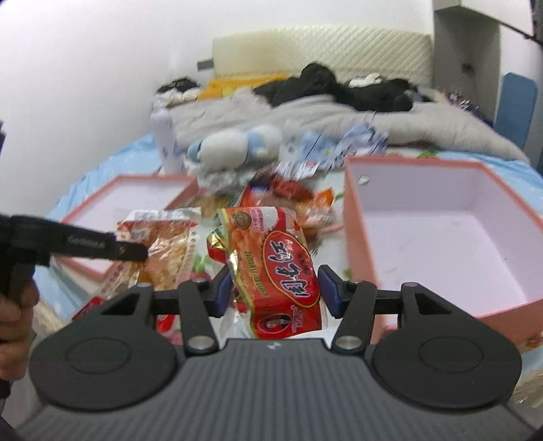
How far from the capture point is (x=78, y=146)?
1.165 m

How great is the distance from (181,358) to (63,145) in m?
1.622

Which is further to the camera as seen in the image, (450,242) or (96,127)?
(96,127)

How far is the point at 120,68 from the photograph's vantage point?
1.360 metres

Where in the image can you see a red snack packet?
[271, 265]

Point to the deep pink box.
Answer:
[441,217]

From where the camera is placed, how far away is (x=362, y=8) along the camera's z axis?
4.646 ft

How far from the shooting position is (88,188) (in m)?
0.709

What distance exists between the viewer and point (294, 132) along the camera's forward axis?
0.700m

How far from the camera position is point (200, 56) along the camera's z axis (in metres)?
1.891

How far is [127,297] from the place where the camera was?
0.075 m

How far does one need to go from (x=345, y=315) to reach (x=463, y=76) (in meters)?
2.363

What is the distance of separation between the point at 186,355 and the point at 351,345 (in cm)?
4.2

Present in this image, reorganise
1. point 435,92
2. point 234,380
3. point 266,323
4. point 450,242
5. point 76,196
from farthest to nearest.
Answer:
1. point 435,92
2. point 76,196
3. point 450,242
4. point 266,323
5. point 234,380

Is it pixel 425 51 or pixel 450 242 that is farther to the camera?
pixel 425 51

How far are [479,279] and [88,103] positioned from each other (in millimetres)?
1926

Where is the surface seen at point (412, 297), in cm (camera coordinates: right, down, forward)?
(4.8, 3.1, 7.6)

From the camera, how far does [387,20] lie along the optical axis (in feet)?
4.658

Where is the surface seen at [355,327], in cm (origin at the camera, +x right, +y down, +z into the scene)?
(2.3, 3.3, 6.3)
